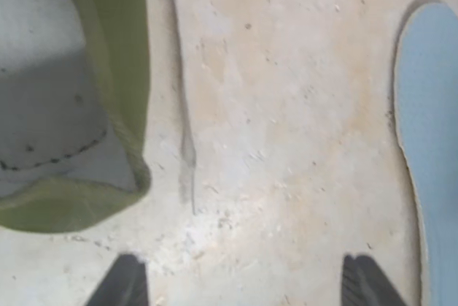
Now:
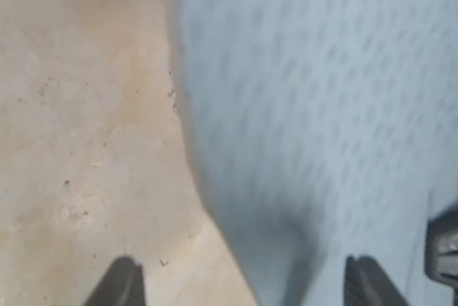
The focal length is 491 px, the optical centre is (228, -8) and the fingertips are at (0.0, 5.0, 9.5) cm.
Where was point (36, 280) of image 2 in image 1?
[290, 227]
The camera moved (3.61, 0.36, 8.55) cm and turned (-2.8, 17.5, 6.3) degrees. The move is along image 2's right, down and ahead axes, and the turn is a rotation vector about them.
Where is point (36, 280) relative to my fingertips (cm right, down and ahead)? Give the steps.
Same point in image 1: (290, 227)
Lens distortion: small
Without the rotation = (290, 227) rotated by (2.8, -17.5, -6.3) degrees = (163, 198)
Disparity in x = 163 - 36 = 127 px
Pixels from centre = 163 - 228 = -65 px
Depth = (focal length * move right - pixels from centre * move ahead) / disparity = (491 * 3.61 - (-65) * 8.55) / 127 = (1772.51 - (-555.75)) / 127 = 2328.26 / 127 = 18.3 cm
Right of the camera: about -7.2 cm
Down from the camera: about 10.0 cm
From the fingertips = (right, down, depth) - fingertips = (-7.2, 10.0, 18.3) - (0.0, 5.0, 9.5) = (-7.2, 5.0, 8.8) cm
Between the fingers? no
